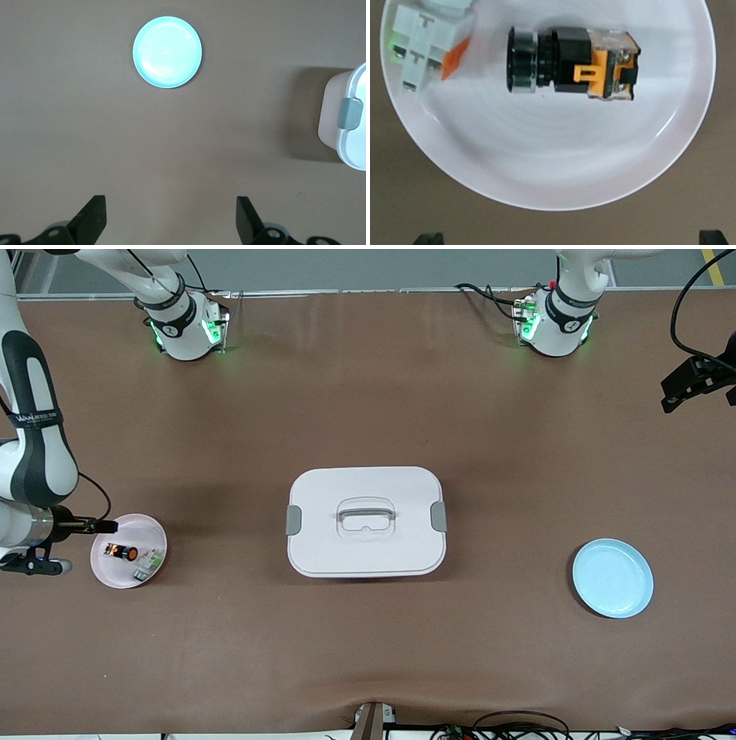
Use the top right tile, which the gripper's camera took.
[request] How far are the gripper fingertips from the switch @ 572,60 in centimeters?
[reply] approx. 9 cm
[request] Give the along-axis distance from the fingertip plane to the plate @ 574,158. Report lengths in centimeters.
[reply] approx. 11 cm
